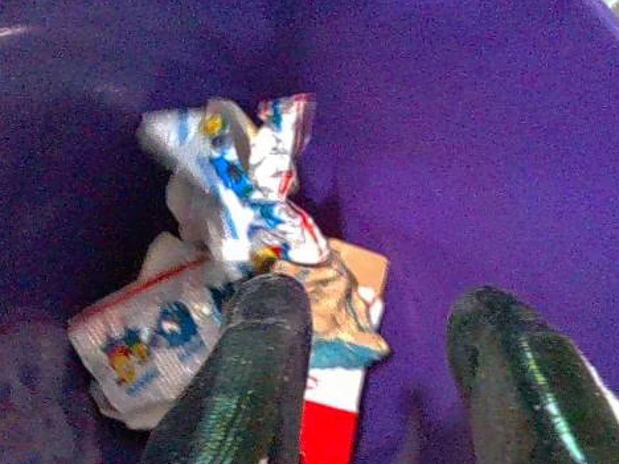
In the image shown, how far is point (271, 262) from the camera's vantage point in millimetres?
352

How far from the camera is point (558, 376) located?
0.07m

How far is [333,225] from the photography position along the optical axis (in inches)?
16.19

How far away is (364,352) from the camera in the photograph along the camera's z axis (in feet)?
1.25

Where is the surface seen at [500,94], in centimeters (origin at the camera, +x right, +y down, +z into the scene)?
(9.9, -7.1, 27.5)

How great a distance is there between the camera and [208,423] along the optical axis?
0.06 meters

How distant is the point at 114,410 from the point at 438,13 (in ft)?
0.91

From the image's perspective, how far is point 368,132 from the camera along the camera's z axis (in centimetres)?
33.5

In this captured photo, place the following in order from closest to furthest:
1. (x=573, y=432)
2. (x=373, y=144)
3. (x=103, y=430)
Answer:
(x=573, y=432) → (x=103, y=430) → (x=373, y=144)

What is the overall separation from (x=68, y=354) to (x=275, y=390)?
0.828 ft

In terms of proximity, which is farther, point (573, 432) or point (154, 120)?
point (154, 120)

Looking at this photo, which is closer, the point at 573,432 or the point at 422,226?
the point at 573,432

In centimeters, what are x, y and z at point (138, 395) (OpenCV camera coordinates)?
(-10.3, 9.9, 32.6)

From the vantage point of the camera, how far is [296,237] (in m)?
0.35

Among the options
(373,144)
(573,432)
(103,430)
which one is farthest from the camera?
(373,144)

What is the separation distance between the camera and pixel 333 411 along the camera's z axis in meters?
0.37

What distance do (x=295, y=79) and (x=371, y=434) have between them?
9.47 inches

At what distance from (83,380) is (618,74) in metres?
0.30

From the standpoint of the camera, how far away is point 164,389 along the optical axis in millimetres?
336

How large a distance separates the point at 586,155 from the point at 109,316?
279 millimetres

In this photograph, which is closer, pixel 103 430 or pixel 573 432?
pixel 573 432

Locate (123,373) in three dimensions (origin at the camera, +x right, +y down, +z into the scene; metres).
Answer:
(-0.111, 0.085, 0.323)

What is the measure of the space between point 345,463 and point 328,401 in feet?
0.14
